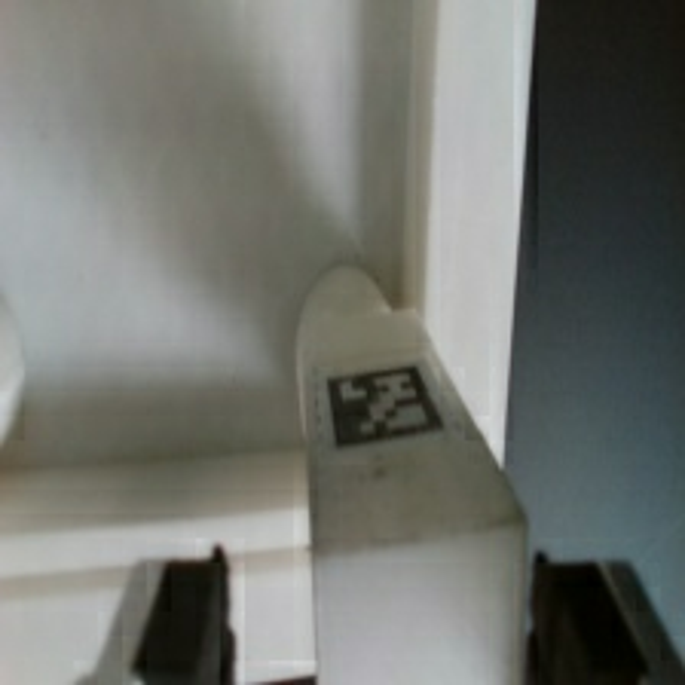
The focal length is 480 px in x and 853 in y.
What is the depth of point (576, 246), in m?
0.172
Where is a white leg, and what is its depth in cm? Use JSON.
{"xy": [383, 460], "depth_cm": 8.0}
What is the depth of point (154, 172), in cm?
14.3
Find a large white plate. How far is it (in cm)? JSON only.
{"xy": [185, 276], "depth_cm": 14.8}
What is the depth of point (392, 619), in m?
0.068
